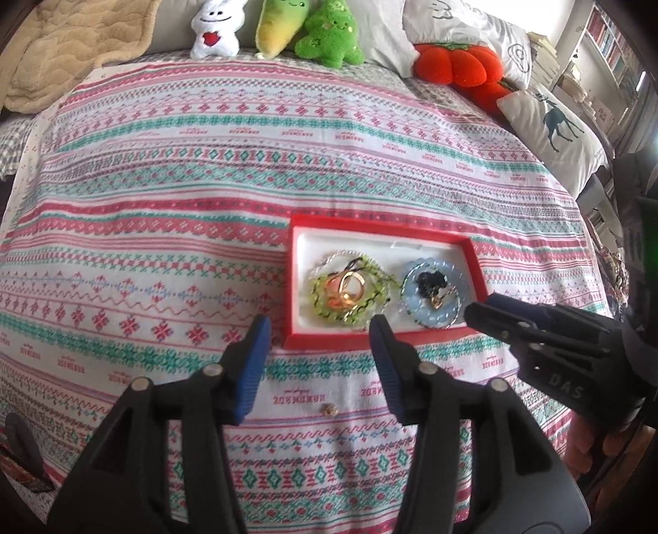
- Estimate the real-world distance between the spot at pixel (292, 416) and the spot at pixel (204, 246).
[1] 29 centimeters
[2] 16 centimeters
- [2] 16 centimeters
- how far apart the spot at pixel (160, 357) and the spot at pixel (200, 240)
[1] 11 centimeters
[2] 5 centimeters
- [1] 11 centimeters
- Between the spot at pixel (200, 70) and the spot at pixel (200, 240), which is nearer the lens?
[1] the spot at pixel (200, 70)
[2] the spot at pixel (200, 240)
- [2] the spot at pixel (200, 240)
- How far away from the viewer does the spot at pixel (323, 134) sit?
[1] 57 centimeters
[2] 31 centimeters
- [2] 31 centimeters
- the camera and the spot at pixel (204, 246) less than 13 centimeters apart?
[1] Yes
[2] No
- [2] No
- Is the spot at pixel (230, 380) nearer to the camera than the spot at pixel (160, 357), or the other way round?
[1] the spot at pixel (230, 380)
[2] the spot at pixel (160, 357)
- [1] the spot at pixel (230, 380)
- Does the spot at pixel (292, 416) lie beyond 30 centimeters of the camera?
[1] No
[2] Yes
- [1] No
